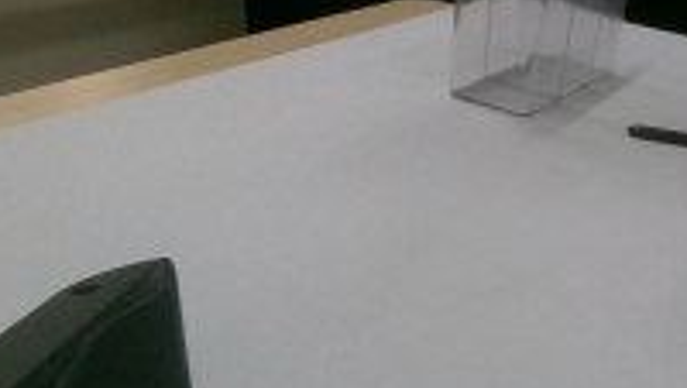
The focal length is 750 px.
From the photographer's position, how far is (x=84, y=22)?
1667 millimetres

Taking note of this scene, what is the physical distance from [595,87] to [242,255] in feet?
0.973

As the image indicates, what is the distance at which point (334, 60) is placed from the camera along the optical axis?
0.532 metres

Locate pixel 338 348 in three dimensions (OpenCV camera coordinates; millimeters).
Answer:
(-1, 52, 253)

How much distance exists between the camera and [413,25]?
613 millimetres

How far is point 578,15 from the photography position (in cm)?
44.4

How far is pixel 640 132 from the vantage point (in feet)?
1.363

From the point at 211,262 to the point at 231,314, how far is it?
3.7 centimetres

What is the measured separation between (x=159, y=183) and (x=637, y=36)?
430 mm

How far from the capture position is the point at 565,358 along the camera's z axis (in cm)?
24.4

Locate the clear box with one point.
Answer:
[541,15]

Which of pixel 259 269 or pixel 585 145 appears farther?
pixel 585 145

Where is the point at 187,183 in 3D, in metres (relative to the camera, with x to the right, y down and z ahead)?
(-0.070, -0.004, 0.363)

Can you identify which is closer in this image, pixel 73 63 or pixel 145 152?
pixel 145 152

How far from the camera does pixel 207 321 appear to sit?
0.270m

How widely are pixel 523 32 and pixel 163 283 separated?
0.372m

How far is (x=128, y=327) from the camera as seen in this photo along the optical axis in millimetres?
81

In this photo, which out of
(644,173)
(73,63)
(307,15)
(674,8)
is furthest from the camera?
(73,63)
